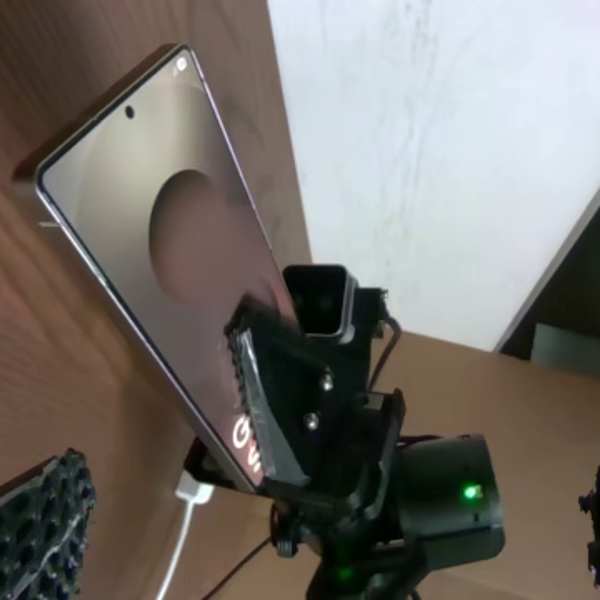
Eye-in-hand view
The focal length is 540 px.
- the phone near 134,180 horizontal offset from tool tip: 6 centimeters to the left.
- fingertip advance needed to reach the phone near 134,180: 8 centimeters.
